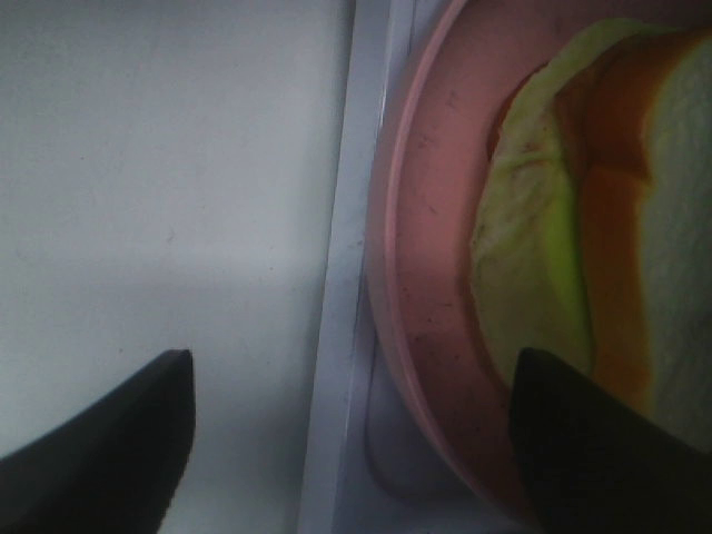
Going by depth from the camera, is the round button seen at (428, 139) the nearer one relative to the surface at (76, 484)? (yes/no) I don't see a round button.
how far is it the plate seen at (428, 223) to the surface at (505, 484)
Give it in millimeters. Approximately 84 mm.
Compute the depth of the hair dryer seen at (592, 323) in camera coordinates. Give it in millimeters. I can't see the hair dryer here.
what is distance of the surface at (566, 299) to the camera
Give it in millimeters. Roughly 177 mm.
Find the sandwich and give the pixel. (579, 223)
